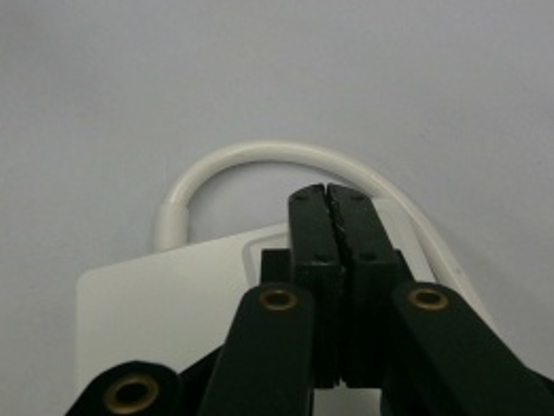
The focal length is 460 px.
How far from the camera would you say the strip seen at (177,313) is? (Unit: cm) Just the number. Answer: 10.9
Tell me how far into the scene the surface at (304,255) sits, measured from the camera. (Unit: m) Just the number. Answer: 0.080
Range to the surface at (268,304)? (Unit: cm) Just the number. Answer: 7.3
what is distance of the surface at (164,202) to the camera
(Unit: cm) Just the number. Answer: 14.4
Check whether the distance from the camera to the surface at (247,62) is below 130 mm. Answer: No
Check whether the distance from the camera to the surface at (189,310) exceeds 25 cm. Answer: No
